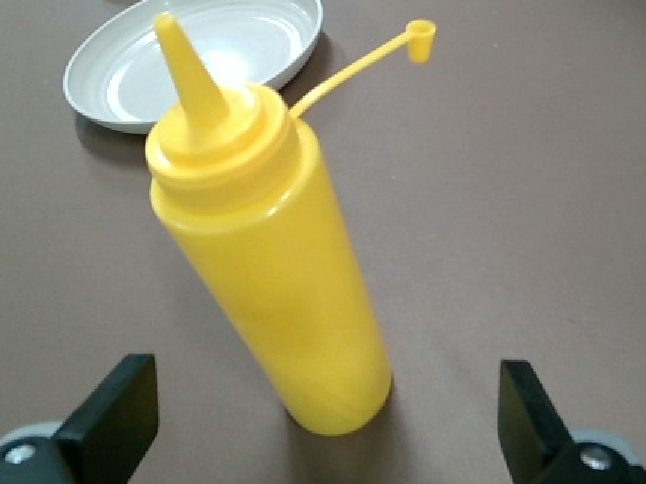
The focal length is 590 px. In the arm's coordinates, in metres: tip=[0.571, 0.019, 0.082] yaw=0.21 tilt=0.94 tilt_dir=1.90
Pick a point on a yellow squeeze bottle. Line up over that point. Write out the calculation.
Yellow squeeze bottle: at (242, 195)
Where the gripper would land: (382, 476)
Error right in the picture ≈ -0.010 m
Error up in the picture ≈ 0.016 m
Picture right, in the arm's axes = (cos(yaw), sin(yaw)) = (cos(0.21), sin(0.21)) = (0.978, 0.208)
Picture up, in the arm's axes = (-sin(yaw), cos(yaw)) = (-0.208, 0.978)
Move = error right * picture right + error up * picture up = -0.010 * (0.978, 0.208) + 0.016 * (-0.208, 0.978) = (-0.013, 0.014) m
Target = tip + move = (0.571, 0.019) + (-0.013, 0.014) = (0.558, 0.033) m
Distance to move = sqrt((-0.013)^2 + 0.014^2) = 0.019 m
Lined up to begin with (within 0.02 m)? 0.019 < 0.02, so yes
